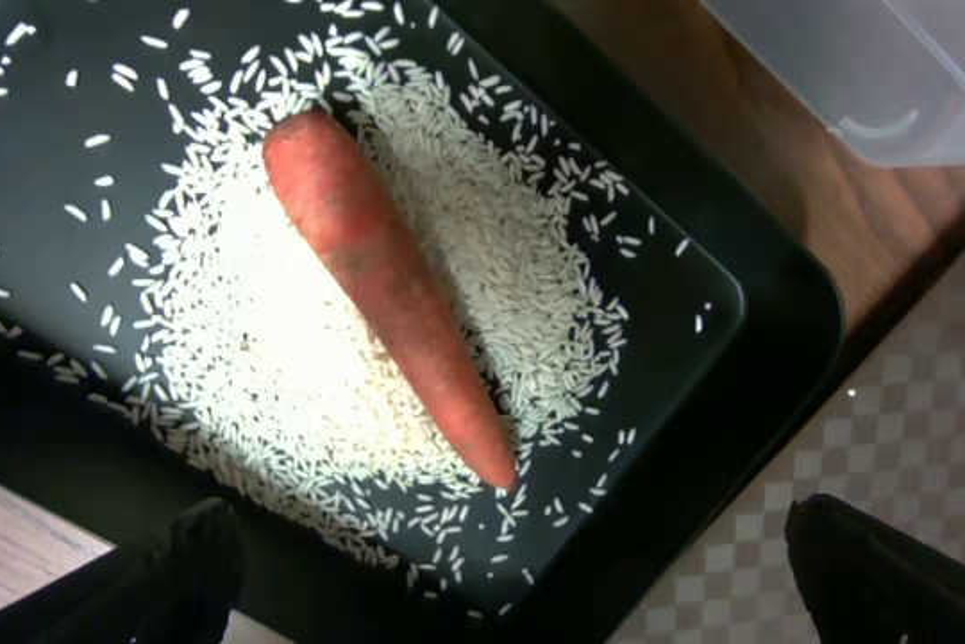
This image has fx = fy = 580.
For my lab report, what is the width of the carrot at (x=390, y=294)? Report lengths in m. 0.025m
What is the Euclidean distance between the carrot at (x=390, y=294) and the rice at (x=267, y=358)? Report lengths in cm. 5.4cm
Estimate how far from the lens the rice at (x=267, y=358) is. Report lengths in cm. 19.0cm
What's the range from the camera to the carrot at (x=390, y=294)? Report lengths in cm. 16.7cm
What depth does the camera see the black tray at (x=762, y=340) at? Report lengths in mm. 208mm
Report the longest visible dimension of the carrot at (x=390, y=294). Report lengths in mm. 129mm
